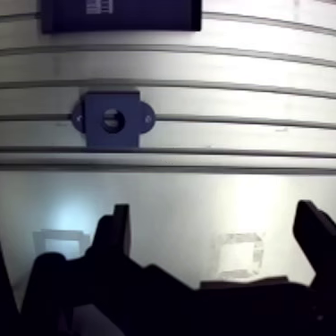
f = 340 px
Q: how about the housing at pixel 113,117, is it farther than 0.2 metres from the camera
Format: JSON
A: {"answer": true}
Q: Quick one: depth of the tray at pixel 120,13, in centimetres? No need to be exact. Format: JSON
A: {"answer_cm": 42}
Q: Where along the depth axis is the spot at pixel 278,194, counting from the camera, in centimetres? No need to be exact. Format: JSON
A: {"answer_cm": 54}
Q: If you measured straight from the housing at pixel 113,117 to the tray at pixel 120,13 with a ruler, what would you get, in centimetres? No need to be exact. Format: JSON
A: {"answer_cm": 15}
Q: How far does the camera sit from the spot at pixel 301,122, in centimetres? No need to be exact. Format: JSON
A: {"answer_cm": 51}
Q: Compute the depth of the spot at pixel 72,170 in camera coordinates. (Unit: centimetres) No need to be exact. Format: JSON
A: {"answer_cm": 50}
